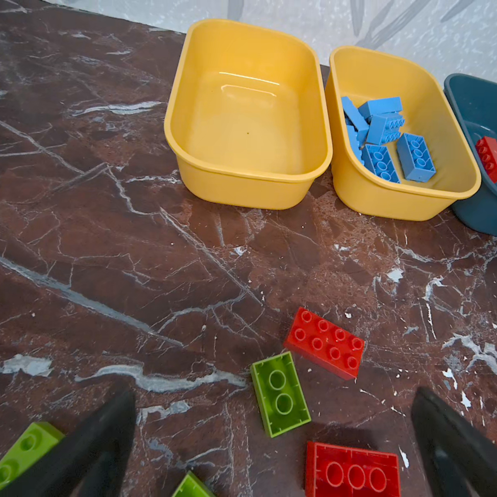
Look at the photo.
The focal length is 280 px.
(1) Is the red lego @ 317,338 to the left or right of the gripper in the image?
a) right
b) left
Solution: a
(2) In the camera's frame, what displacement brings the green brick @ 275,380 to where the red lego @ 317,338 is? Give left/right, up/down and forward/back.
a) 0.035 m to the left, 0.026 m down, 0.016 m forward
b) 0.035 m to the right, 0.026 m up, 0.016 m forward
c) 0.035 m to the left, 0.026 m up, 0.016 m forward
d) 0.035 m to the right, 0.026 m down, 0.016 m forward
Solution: b
